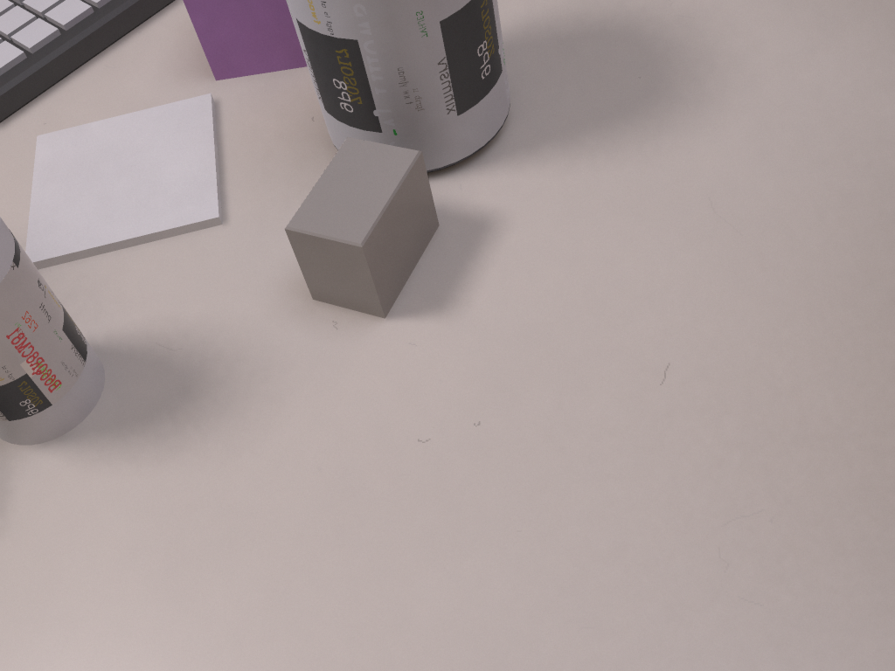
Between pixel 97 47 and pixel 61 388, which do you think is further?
pixel 97 47

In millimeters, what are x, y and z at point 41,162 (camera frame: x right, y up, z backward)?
(-169, 72, -439)

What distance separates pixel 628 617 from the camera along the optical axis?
28.6 cm

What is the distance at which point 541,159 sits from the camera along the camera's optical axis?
40.0cm

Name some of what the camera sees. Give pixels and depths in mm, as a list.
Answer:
- block (364, 226): 339 mm

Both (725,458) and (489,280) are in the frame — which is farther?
(489,280)

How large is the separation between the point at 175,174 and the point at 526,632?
0.237 m

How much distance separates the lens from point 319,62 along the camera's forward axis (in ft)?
1.223

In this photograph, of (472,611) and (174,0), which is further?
(174,0)

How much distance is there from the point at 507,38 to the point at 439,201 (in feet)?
0.318

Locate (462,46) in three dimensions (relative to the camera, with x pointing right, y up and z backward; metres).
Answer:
(0.005, 0.100, -0.365)

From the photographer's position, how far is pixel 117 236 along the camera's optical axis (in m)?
0.405

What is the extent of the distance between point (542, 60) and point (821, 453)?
208mm

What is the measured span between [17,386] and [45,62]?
19.9 centimetres

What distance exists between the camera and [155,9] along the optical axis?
1.633 feet

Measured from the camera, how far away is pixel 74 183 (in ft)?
1.403

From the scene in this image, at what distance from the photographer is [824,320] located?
1.101ft

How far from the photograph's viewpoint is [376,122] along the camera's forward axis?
0.382m
